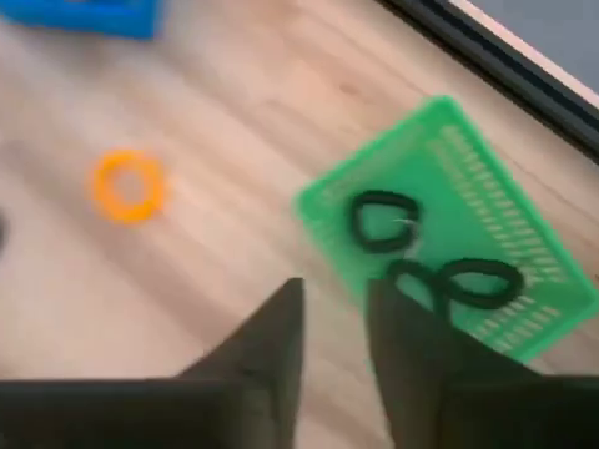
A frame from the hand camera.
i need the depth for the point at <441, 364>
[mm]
~63 mm.
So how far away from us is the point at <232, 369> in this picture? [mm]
~59 mm.
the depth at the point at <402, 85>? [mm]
~296 mm.
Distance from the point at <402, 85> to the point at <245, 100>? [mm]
~116 mm.
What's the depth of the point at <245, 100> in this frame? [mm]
~300 mm.
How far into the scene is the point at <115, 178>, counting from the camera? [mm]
~299 mm.
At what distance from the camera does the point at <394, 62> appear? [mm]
~298 mm.
